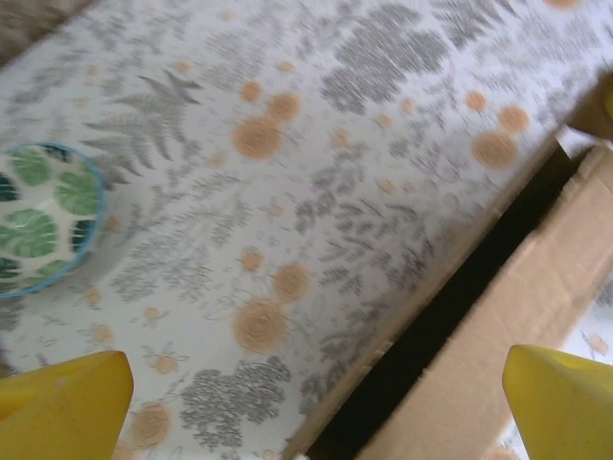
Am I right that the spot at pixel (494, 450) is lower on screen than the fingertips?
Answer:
Yes.
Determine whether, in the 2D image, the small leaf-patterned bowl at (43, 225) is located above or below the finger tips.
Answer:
Above.
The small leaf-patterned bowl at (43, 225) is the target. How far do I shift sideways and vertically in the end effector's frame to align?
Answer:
Left by 23.2 cm / down by 6.3 cm.
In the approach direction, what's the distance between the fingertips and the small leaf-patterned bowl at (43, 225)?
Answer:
About 21.8 cm.
